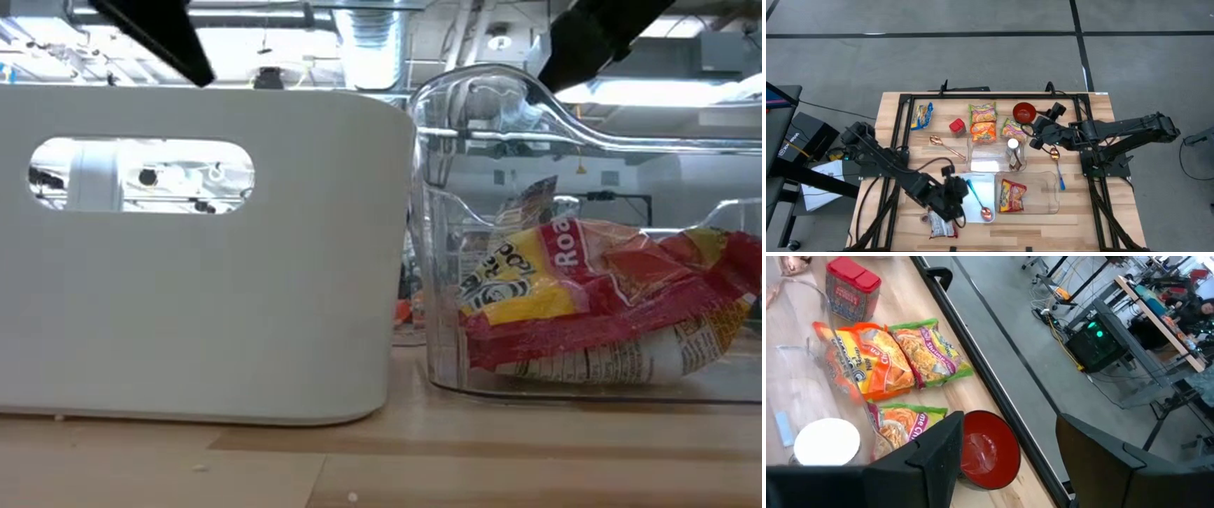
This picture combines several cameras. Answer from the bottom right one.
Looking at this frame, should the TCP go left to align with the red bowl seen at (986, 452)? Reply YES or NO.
YES.
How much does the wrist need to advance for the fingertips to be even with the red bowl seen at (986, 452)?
Roughly 20.0 centimeters.
